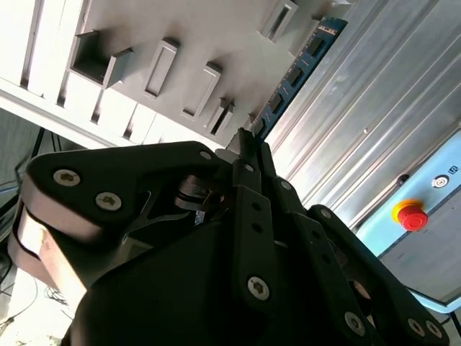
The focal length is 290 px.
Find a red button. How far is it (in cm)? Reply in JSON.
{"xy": [413, 219], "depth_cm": 32.2}
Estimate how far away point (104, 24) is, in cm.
27.0
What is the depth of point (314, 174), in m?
0.357
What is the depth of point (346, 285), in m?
0.081
